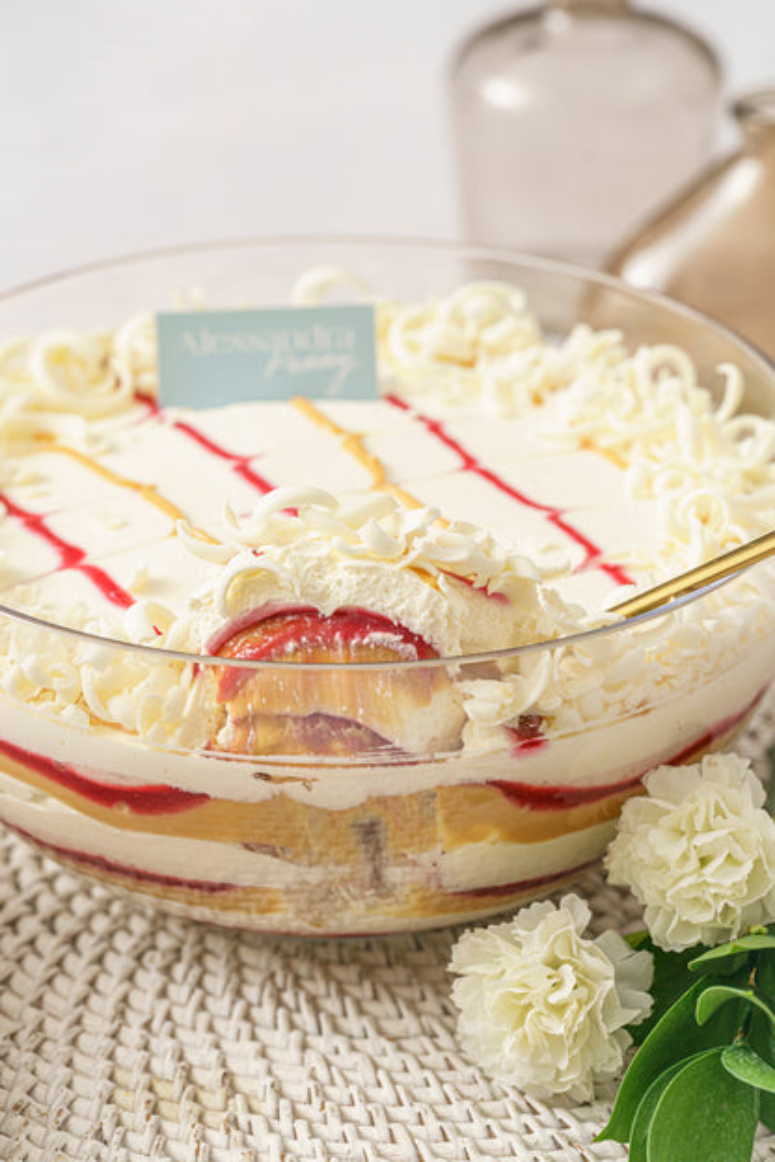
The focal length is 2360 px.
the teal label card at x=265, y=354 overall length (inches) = 2.6
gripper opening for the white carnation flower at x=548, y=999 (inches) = 1.9
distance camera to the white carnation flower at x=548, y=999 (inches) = 22.3
